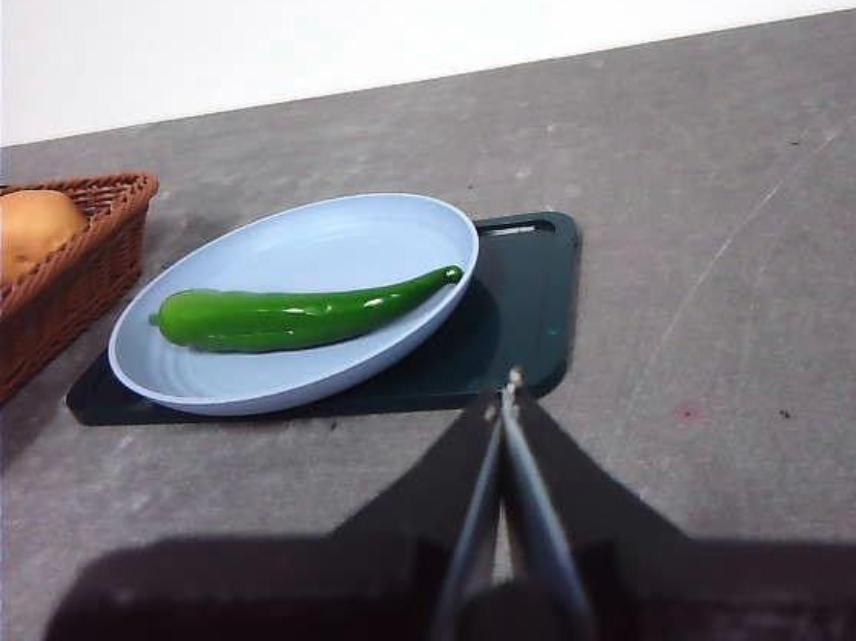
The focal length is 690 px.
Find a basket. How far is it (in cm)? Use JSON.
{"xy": [69, 266], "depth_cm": 40.0}
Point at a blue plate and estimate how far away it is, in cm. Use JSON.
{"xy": [309, 233], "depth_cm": 45.7}
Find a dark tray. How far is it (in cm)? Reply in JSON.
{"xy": [530, 310], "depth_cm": 36.1}
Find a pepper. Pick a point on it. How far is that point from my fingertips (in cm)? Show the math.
Where the fingertips would meet: at (502, 404), depth ≈ 13.4 cm
Pepper: at (299, 310), depth ≈ 35.2 cm
Forward = object depth − fingertip depth = 35.2 − 13.4 = 21.8 cm
Right of the fingertips ≈ -10.3 cm
Down from the fingertips ≈ -0.6 cm
Total distance = √(forward² + right² + down²) = √(21.8² + (-10.3)² + (-0.6)²) = 24.1 cm
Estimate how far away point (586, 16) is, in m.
0.705
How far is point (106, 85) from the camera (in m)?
0.804
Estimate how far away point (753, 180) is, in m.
0.433
